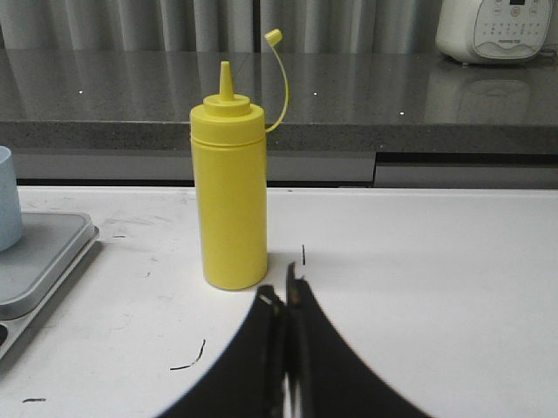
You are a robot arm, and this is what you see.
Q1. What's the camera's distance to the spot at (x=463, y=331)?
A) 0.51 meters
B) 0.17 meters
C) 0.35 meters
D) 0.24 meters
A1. C

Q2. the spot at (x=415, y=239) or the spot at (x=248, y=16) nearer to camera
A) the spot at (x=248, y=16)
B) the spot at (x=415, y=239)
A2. B

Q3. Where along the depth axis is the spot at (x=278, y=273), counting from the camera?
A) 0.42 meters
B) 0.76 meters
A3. A

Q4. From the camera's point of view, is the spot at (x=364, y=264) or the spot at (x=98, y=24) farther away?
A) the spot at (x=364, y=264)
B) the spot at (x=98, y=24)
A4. B

